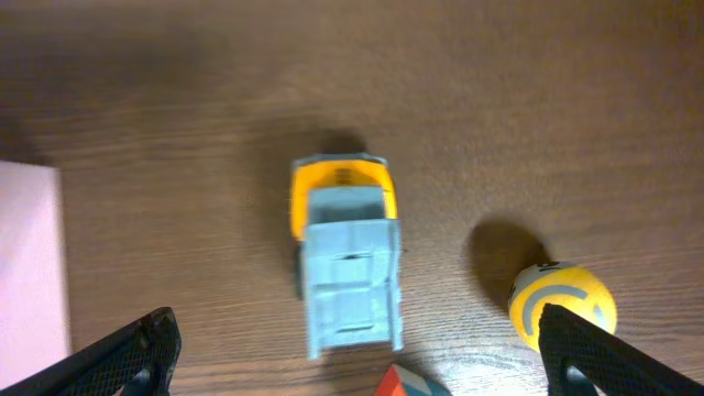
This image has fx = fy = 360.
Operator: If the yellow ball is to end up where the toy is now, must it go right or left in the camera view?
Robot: left
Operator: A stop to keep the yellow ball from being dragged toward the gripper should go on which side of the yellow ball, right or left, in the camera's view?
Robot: left
